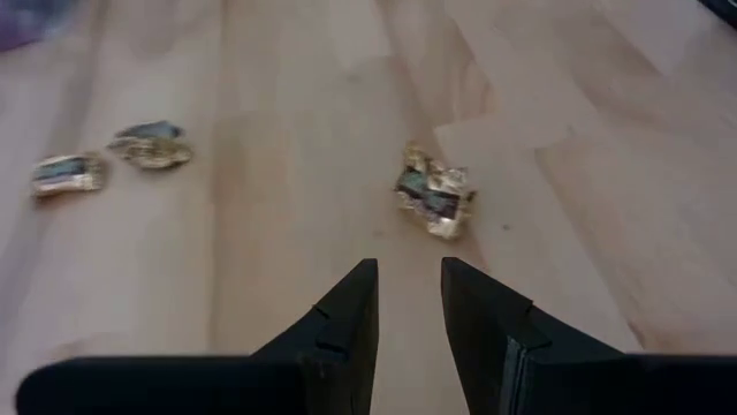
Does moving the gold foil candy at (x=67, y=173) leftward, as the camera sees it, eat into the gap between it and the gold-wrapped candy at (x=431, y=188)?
no
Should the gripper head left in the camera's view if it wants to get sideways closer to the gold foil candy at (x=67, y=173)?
yes
